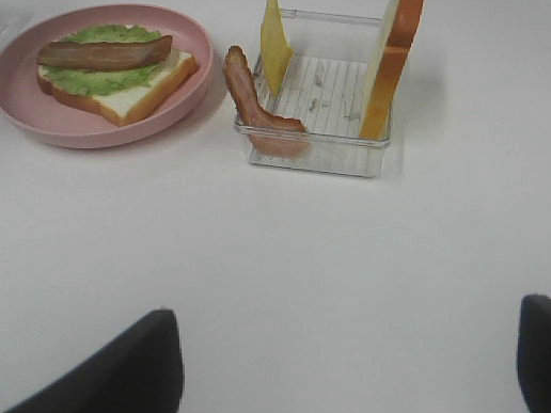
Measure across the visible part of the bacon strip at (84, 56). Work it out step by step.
Real span: about 12.2 cm
Edge pixels: (37, 59), (168, 51)
Span in the image = sqrt((168 - 37)^2 + (59 - 51)^2) = 131 px
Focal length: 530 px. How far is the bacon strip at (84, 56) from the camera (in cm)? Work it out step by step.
Depth = focal length * real span / span in the image = 530 * 12.2 / 131 = 49.4 cm
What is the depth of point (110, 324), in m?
0.375
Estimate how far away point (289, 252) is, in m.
0.421
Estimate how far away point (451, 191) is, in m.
0.469
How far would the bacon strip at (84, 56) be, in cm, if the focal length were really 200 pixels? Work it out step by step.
Depth = focal length * real span / span in the image = 200 * 12.2 / 131 = 18.6 cm
